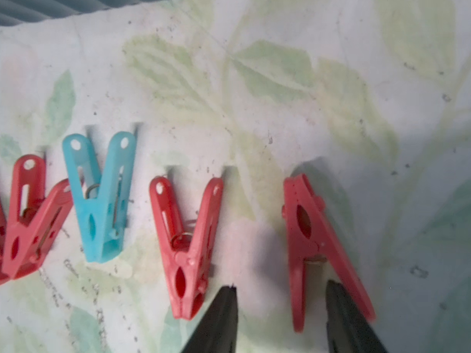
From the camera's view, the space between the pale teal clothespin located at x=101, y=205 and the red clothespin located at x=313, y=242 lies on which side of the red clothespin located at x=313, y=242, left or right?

Left

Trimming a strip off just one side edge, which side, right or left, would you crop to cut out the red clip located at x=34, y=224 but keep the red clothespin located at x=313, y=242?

Left

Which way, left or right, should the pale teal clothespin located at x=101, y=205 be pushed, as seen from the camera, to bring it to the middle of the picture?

Right

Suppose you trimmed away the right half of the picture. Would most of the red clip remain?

Yes

